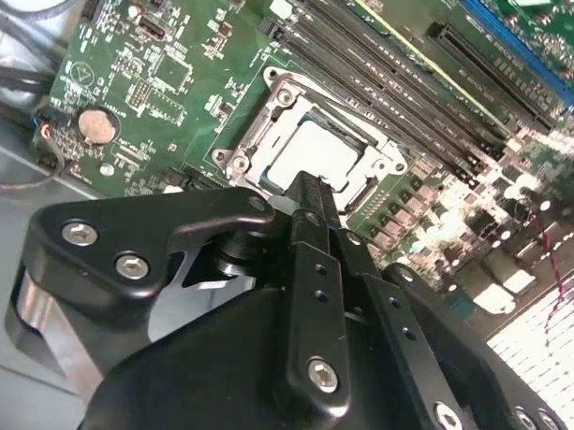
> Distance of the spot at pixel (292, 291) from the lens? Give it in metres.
0.081 m, roughly.
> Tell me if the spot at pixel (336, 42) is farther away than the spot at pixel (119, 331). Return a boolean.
true
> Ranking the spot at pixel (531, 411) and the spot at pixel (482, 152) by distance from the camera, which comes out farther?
Looks like the spot at pixel (482, 152).
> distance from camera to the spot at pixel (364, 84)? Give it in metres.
0.205 m from the camera.
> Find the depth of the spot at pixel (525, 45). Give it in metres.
Its depth is about 0.186 m.
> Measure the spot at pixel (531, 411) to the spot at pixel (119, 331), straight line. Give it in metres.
Roughly 0.089 m.
